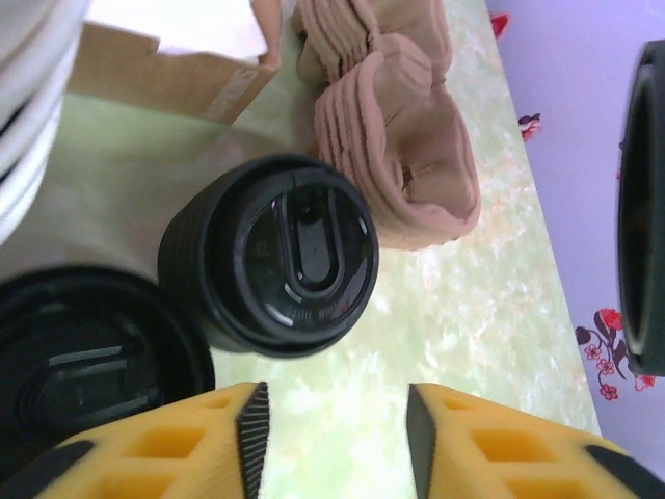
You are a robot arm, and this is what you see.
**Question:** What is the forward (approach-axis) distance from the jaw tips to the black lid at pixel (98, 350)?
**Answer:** around 49 millimeters

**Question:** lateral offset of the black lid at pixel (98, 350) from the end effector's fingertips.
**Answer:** 94 millimeters to the left

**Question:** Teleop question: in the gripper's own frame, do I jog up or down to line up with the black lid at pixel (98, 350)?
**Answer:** down

